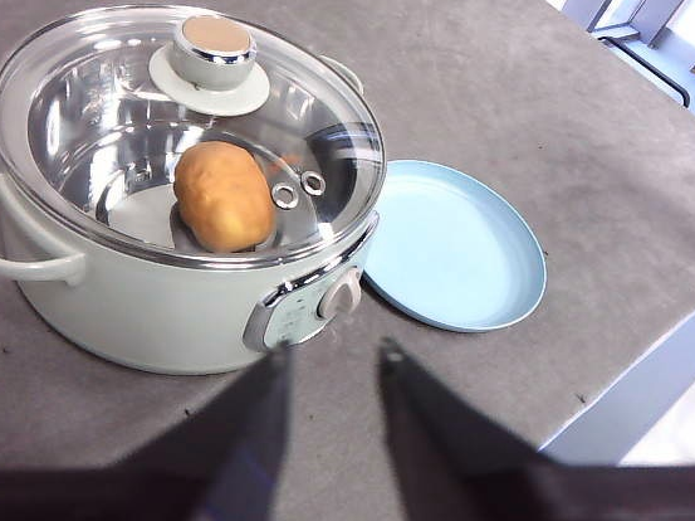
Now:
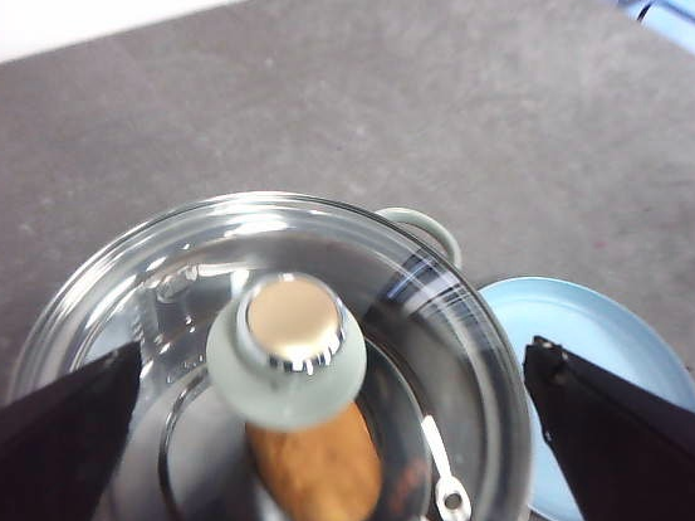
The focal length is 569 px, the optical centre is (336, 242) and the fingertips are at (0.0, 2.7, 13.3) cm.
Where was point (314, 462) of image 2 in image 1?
[222, 185]
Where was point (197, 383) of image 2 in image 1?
[143, 162]
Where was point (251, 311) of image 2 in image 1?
[186, 26]
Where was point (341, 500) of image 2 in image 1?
[239, 215]
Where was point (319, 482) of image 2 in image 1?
[224, 198]
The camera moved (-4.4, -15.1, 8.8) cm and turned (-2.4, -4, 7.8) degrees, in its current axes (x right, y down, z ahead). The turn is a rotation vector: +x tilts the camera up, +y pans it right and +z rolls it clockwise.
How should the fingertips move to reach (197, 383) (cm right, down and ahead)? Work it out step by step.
Match in image 1: (143, 162)
Lens distortion: small
Corrected for the turn = (143, 162) rotated by (2.4, 4, -7.8) degrees = (175, 164)
Shift in y = 164 − 383 = -219 px
Pixels from centre = 164 − 242 = -78 px
Depth = (focal length × move down − pixels from centre × move ahead) ÷ shift = (569 × (-15.1) − (-78) × 8.8) ÷ (-219) = (-8591.9 − (-686.4)) ÷ (-219) = -7905.5 ÷ (-219) = 36.1 cm
Right of the camera = (x − centre x) × depth ÷ focal length = (197 − 336) × 36.1 ÷ 569 = -8.8 cm
Down from the camera = (y − centre y) × depth ÷ focal length = (383 − 242) × 36.1 ÷ 569 = 8.9 cm
Offset = (right, down, depth) − fingertips = (-8.8, 8.9, 36.1) − (0.0, 2.7, 13.3) = (-8.8, 6.2, 22.8) cm
Would the fingertips close on that exact spot? no
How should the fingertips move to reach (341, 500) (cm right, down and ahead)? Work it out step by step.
Match in image 1: (239, 215)
Lens distortion: small
Corrected for the turn = (239, 215) rotated by (2.4, 4, -7.8) degrees = (275, 202)
Shift in y = 202 − 500 = -298 px
Pixels from centre = 202 − 242 = -40 px
Depth = (focal length × move down − pixels from centre × move ahead) ÷ shift = (569 × (-15.1) − (-40) × 8.8) ÷ (-298) = (-8591.9 − (-352)) ÷ (-298) = -8239.9 ÷ (-298) = 27.7 cm
Right of the camera = (x − centre x) × depth ÷ focal length = (341 − 336) × 27.7 ÷ 569 = 0.2 cm
Down from the camera = (y − centre y) × depth ÷ focal length = (500 − 242) × 27.7 ÷ 569 = 12.6 cm
Offset = (right, down, depth) − fingertips = (0.2, 12.6, 27.7) − (0.0, 2.7, 13.3) = (0.2, 9.9, 14.4) cm
Would the fingertips close on that exact spot? no
